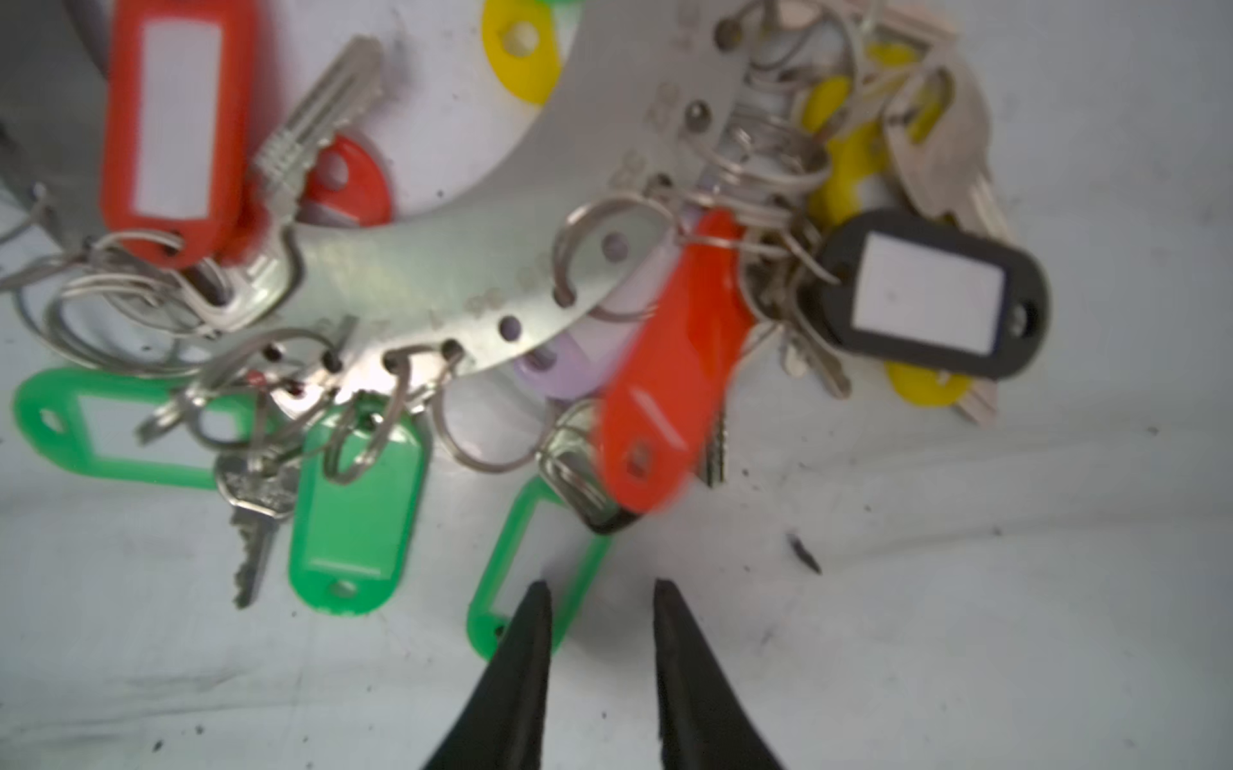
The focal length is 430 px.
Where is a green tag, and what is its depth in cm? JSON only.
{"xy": [349, 522], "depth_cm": 9.1}
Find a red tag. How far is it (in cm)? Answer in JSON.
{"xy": [182, 43], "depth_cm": 6.9}
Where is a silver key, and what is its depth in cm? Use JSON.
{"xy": [259, 495], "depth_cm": 9.0}
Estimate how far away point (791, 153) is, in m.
0.074
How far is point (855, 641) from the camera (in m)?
0.101
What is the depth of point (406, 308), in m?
0.079
